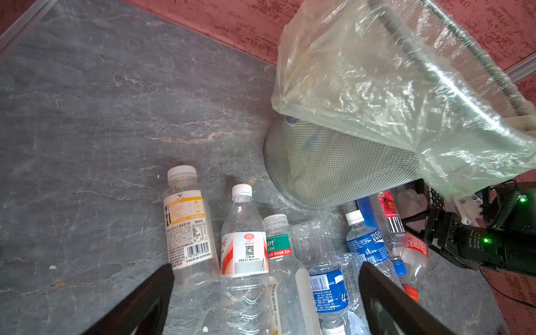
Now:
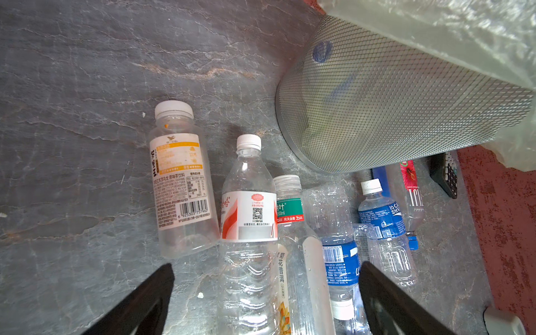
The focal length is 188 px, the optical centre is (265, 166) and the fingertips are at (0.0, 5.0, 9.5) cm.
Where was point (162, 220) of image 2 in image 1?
[173, 262]
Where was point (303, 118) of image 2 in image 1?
[287, 164]
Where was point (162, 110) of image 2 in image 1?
[173, 174]
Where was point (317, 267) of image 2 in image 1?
[305, 296]
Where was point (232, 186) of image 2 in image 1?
[228, 229]
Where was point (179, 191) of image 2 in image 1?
[187, 237]
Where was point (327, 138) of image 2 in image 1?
[307, 180]
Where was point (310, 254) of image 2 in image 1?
[299, 284]
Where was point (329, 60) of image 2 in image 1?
[298, 123]
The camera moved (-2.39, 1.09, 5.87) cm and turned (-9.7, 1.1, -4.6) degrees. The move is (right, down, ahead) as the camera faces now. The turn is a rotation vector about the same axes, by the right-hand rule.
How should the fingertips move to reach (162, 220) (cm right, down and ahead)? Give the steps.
In image 1: (173, 262)
Lens distortion: small
Corrected for the turn = (173, 262) rotated by (9.7, -1.1, 4.6) degrees = (169, 218)
Disparity in x = 169 - 162 = 7 px, too small to triangulate
Depth ≈ 17.3 cm
Right of the camera ≈ -9.5 cm
Down from the camera ≈ 4.7 cm
Offset = (right, down, depth) - fingertips = (-9.5, 4.7, 17.3) - (0.0, 5.0, 9.5) = (-9.5, -0.3, 7.8) cm
Between the fingers? no
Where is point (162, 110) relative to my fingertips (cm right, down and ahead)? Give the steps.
In image 1: (173, 174)
Lens distortion: small, but non-square pixels can throw off triangulation
Depth ≈ 19.9 cm
Right of the camera ≈ -10.9 cm
Down from the camera ≈ -5.5 cm
Offset = (right, down, depth) - fingertips = (-10.9, -5.5, 19.9) - (0.0, 5.0, 9.5) = (-10.9, -10.5, 10.4) cm
Between the fingers? no
